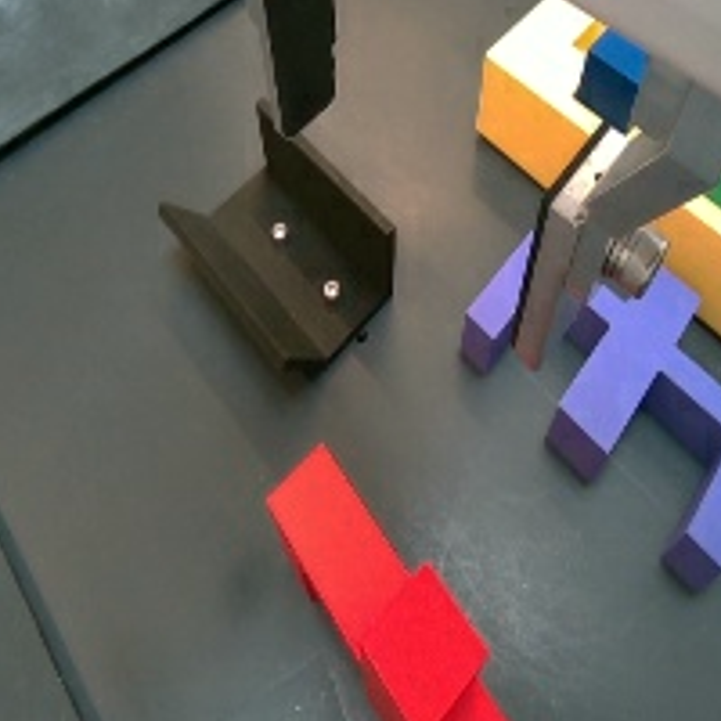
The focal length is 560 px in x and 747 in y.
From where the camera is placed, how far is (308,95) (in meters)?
0.182

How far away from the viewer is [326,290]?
343mm

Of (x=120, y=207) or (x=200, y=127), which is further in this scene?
(x=200, y=127)

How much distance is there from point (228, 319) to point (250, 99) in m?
0.155

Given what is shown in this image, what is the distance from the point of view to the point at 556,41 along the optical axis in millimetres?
367

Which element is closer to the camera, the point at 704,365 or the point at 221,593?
the point at 221,593

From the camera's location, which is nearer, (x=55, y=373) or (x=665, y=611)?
(x=665, y=611)

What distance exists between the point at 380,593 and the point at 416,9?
39.0 centimetres

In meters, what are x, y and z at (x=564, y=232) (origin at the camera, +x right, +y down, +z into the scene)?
(0.041, -0.019, 0.110)

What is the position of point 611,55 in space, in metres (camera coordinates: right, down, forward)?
(0.148, -0.135, 0.320)

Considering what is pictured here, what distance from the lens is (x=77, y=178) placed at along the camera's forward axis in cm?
40.4

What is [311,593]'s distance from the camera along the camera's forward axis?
0.892ft

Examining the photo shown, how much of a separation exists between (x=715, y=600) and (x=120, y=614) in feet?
0.974

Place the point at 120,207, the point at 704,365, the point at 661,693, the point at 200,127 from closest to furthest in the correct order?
the point at 661,693
the point at 704,365
the point at 120,207
the point at 200,127

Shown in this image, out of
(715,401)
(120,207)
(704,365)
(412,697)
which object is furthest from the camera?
(120,207)

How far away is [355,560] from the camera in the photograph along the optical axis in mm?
224

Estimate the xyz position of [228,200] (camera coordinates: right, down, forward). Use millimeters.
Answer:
(-90, -82, 383)

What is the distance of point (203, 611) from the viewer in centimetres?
28.5

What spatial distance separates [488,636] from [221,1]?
0.429 metres

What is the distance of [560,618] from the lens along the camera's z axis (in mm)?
277

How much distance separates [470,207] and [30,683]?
12.48 inches

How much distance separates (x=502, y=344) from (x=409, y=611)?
172 mm

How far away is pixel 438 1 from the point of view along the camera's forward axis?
0.476m
